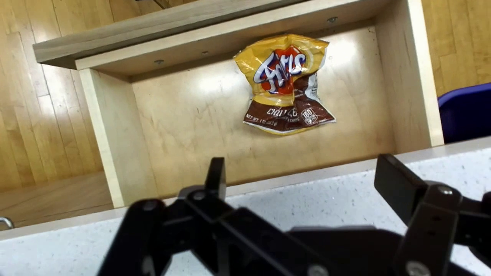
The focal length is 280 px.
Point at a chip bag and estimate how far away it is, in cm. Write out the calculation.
Pixel: (280, 62)
Edges: (279, 36), (293, 133)
Size in the image = sqrt((293 - 279)^2 + (133 - 36)^2) = 98 px
Real size ≈ 12.1 cm
Distance = focal length * real size / size in the image = 280 * 12.1 / 98 = 34.6 cm
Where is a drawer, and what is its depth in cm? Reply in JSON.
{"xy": [167, 88], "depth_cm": 40.3}
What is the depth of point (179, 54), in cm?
33.8
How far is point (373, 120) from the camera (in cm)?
37.7
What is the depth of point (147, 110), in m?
0.41
